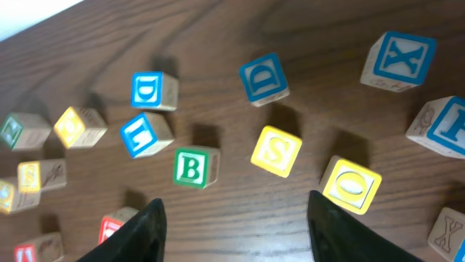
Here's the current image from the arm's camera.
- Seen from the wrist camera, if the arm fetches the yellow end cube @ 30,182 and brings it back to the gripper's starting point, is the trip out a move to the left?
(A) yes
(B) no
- A
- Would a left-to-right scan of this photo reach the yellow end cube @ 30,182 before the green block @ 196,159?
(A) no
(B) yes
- B
